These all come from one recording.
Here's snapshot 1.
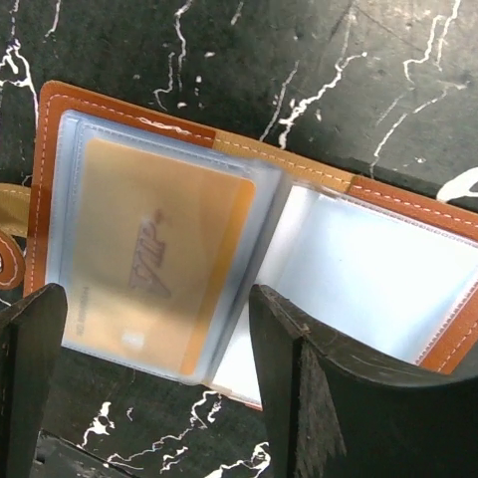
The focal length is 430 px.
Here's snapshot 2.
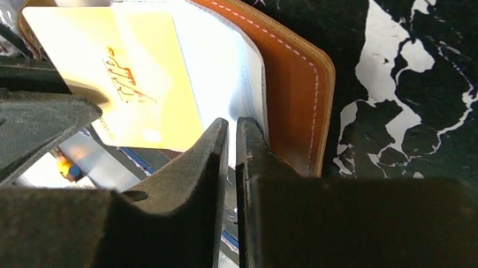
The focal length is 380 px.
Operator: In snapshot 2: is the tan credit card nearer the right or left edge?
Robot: left
